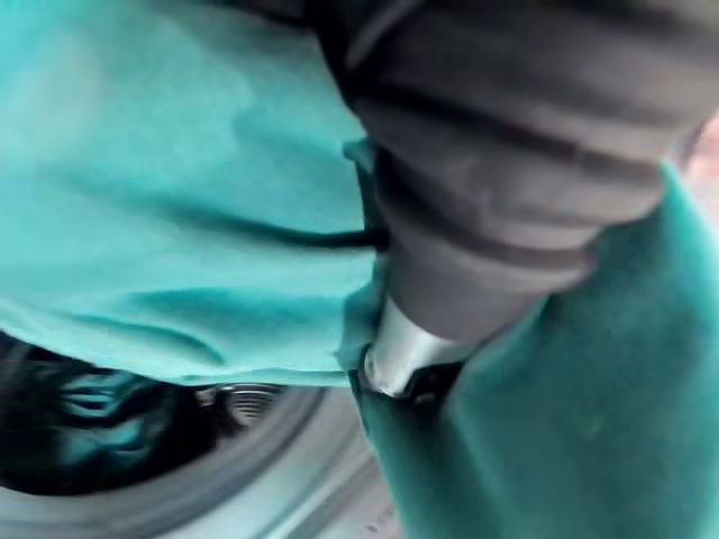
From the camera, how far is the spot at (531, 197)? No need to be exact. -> 61 mm
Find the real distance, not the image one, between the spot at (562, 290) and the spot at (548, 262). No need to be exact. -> 16 mm
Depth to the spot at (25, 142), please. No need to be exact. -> 89 mm
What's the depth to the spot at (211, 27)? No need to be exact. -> 84 mm
